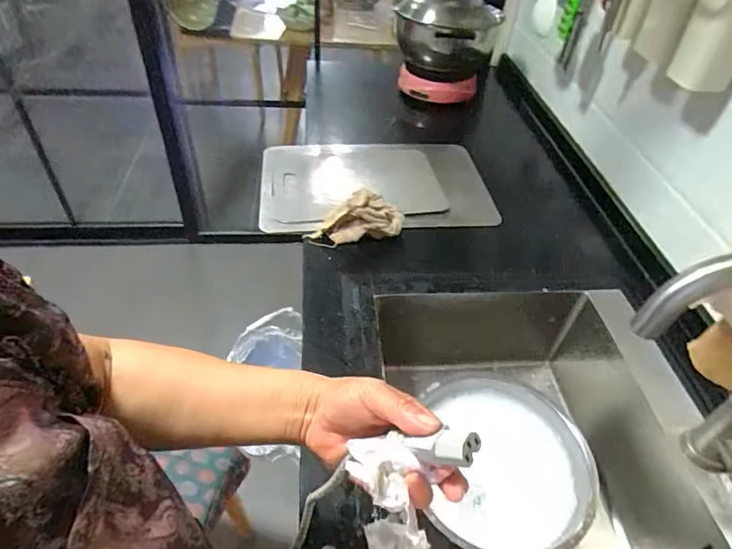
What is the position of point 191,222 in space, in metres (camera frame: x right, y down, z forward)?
(-0.674, -0.200, 1.857)

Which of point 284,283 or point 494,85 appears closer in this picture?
point 494,85

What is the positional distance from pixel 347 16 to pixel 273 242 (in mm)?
870

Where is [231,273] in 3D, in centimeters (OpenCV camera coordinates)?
(-53.8, -0.5, 192.2)

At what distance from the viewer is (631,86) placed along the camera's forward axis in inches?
33.82

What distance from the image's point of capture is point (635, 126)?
847mm

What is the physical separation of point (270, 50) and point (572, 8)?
1482 mm

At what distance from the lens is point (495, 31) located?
116.0 centimetres

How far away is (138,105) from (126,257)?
91.6cm

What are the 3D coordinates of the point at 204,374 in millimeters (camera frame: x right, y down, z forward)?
(-128, 79, 380)

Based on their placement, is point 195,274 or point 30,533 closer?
point 30,533

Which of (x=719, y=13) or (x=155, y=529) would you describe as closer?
(x=155, y=529)

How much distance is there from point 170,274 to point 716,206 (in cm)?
181.8

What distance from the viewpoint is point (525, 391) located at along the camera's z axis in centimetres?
73.4

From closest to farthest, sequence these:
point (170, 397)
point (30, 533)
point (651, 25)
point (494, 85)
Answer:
point (30, 533)
point (170, 397)
point (651, 25)
point (494, 85)

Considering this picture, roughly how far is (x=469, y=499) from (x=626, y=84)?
0.758 metres

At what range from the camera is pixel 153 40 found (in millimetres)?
1348

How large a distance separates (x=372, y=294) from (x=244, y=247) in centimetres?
123.1

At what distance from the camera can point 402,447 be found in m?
0.321

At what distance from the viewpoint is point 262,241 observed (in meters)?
1.847

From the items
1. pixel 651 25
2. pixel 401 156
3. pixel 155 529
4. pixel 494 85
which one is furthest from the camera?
pixel 494 85

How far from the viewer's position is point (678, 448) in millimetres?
601

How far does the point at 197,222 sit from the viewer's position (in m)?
1.849
